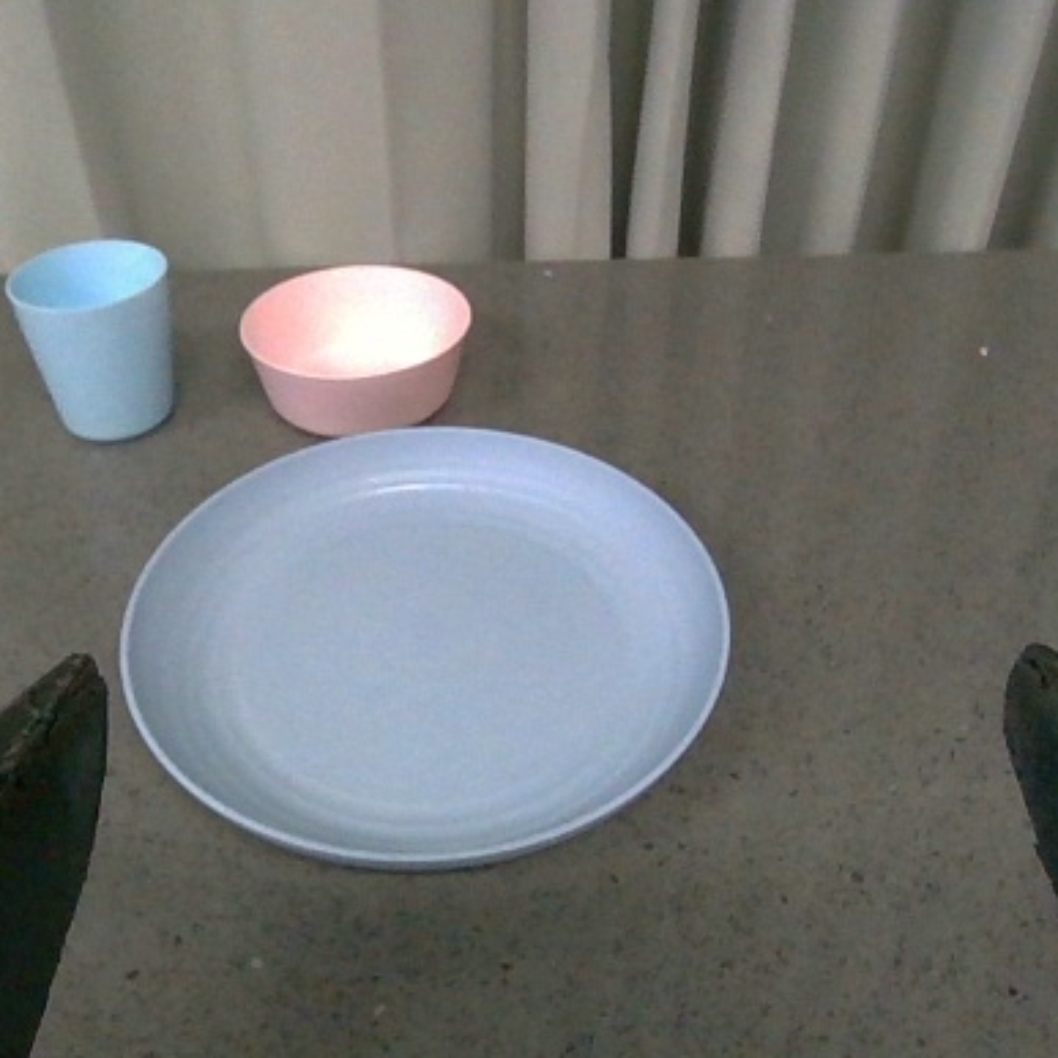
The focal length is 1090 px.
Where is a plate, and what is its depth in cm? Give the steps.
Position in the image: (416, 649)
Edge pixels: (121, 647), (725, 647)
Size in the image = 725 - 121 = 604 px
Physical size ≈ 21.6 cm
Distance = focal length · physical size / size in the image = 1090 · 21.6 / 604 = 39.0 cm
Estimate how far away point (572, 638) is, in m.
0.419
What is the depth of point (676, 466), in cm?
52.8
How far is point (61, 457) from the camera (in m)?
0.547
